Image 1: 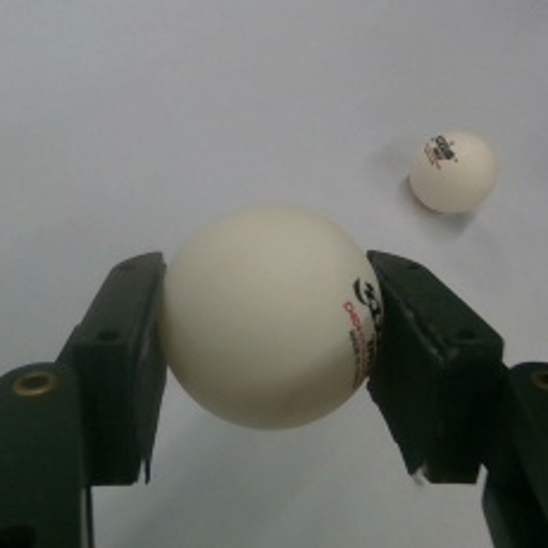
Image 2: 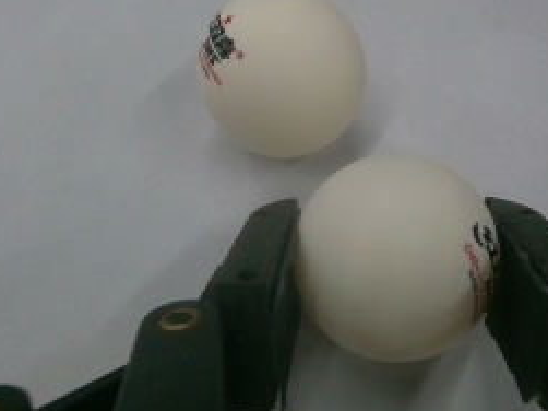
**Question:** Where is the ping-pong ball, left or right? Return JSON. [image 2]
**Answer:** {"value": "right"}

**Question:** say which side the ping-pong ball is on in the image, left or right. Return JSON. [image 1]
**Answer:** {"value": "right"}

